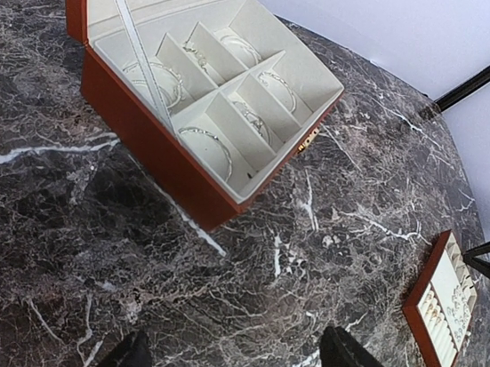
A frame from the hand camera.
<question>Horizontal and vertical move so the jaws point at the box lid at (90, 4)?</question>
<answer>Left by 109 mm, then up by 135 mm.</answer>
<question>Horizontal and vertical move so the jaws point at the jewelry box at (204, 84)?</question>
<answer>Left by 27 mm, then up by 61 mm.</answer>
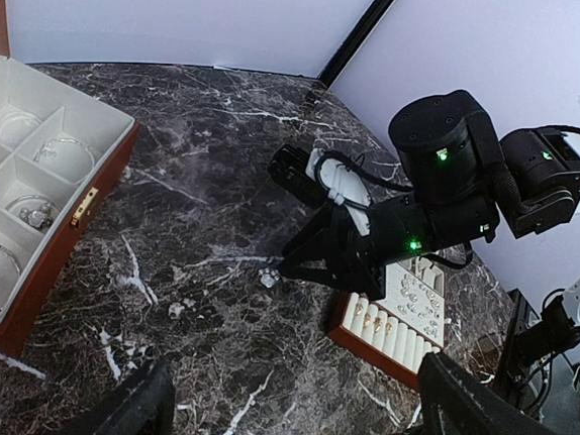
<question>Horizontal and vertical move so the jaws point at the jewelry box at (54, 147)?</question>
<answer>Left by 241 mm, then up by 11 mm.</answer>
